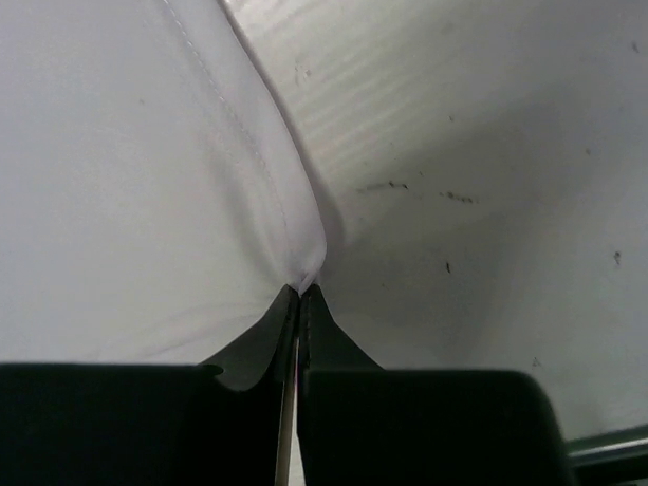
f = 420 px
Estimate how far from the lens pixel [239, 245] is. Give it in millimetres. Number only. 145
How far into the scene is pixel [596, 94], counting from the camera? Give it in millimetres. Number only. 106
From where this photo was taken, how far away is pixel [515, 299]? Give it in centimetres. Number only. 14.1
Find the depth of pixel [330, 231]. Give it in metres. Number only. 0.137
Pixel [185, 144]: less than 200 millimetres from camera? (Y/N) Y
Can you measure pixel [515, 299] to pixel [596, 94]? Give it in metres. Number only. 0.067
